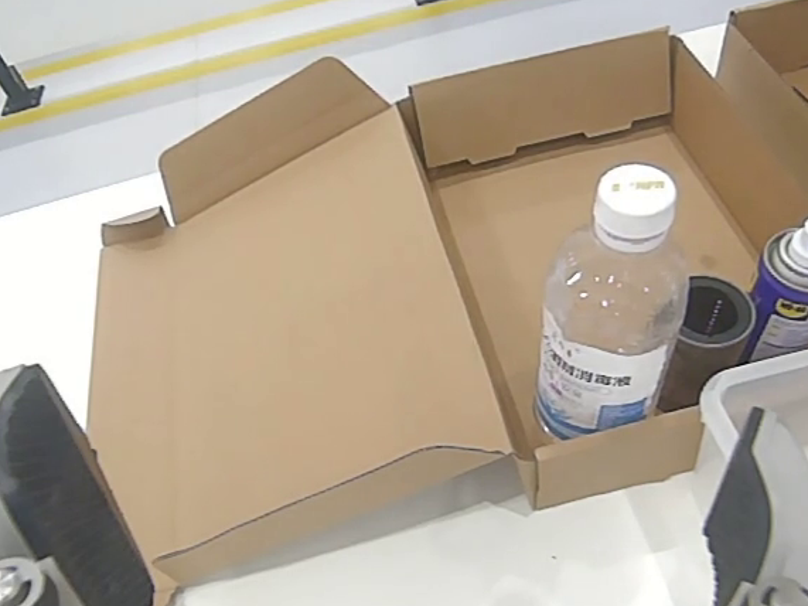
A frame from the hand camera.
Input: Looking at the bottle at (614, 302), how wide is it?
Output: Approximately 5.9 cm
